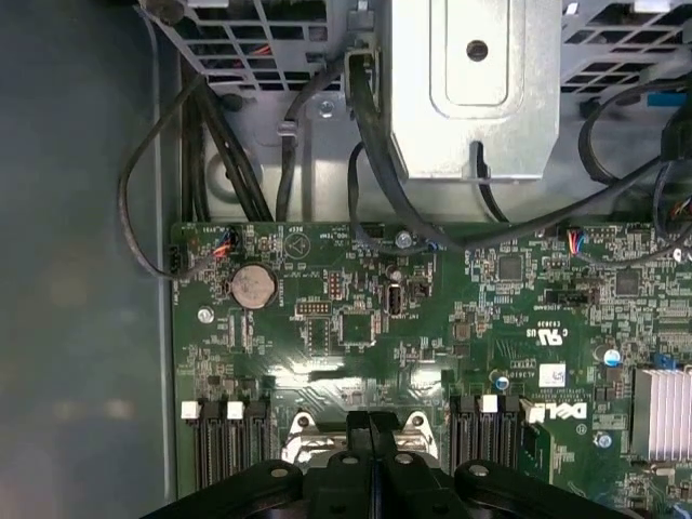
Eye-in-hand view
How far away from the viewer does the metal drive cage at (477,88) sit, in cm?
~12.1 cm
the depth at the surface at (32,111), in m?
~0.116 m
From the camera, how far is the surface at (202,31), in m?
~0.147 m
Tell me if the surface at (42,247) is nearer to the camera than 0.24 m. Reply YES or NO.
YES
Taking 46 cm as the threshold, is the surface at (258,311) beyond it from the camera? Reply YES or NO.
NO
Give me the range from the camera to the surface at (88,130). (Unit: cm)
~14.2 cm
